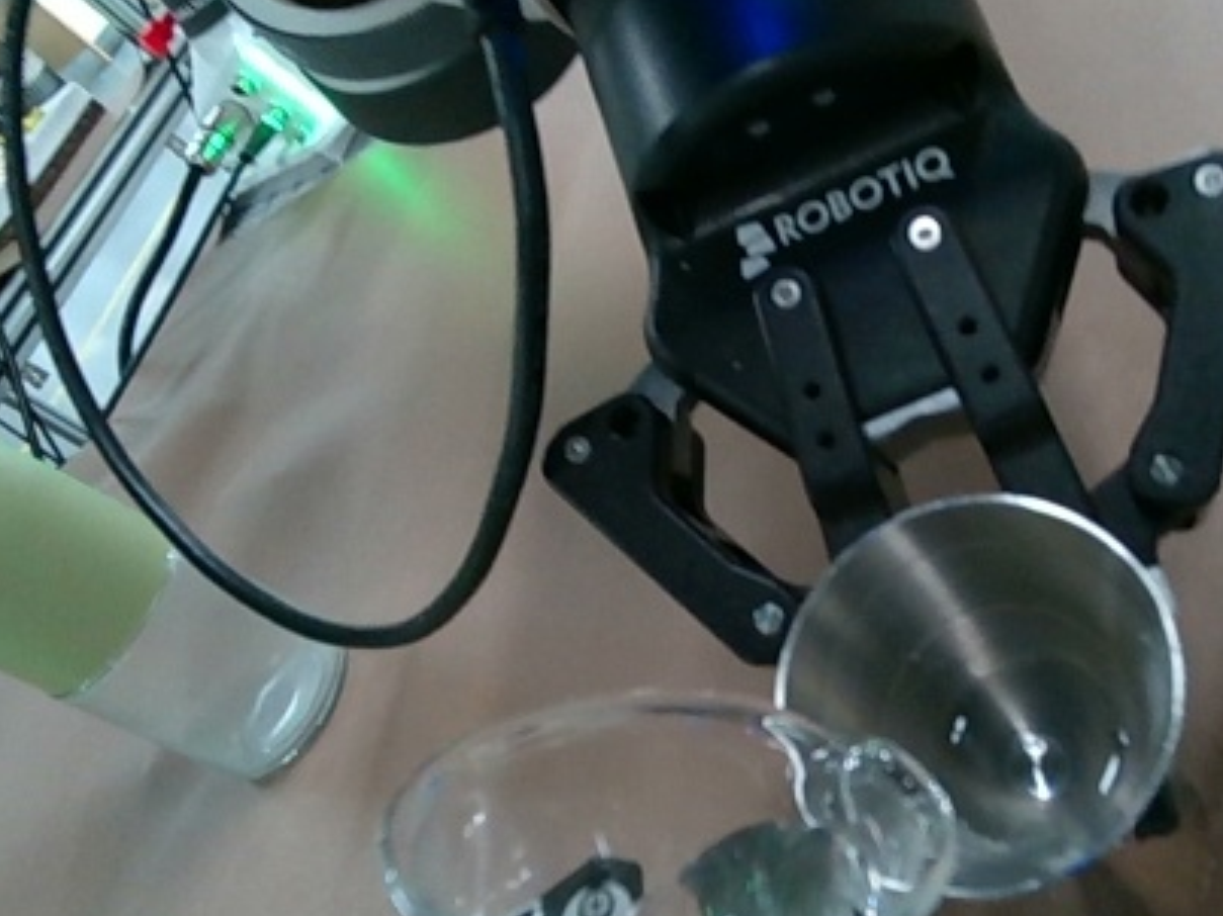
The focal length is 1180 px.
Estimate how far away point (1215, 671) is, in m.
0.27
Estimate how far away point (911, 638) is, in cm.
16.8
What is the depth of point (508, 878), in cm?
13.4
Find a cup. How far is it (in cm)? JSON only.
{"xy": [666, 896], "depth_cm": 13.8}
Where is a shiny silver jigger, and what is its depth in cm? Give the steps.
Position in the image: (990, 635)
Endpoints: (870, 532), (1136, 820)
Size in pixels = sqrt((1136 - 870)^2 + (820 - 532)^2) = 392 px
Physical size ≈ 5.2 cm
Depth = focal length * physical size / size in pixels = 1180 * 5.2 / 392 = 15.7 cm
